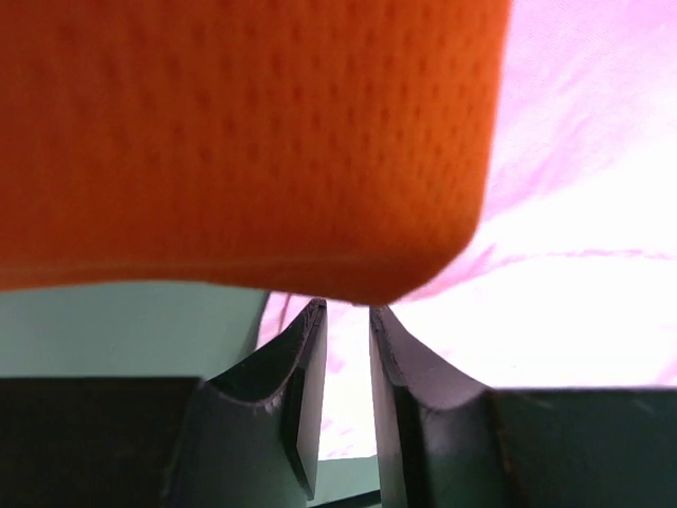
Operator: The spot at pixel (659,209) closer than the spot at pixel (412,379)? Format: JSON
Robot: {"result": false}
Operator: Report the point-to-point distance between the spot at pixel (582,152) and the spot at pixel (580,53). I need it in millimetres. A rough figure will do. Format: JSON
Robot: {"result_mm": 49}
Operator: nearer the camera? the spot at pixel (580,53) or the spot at pixel (582,152)
Format: JSON
Robot: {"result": "spot at pixel (580,53)"}
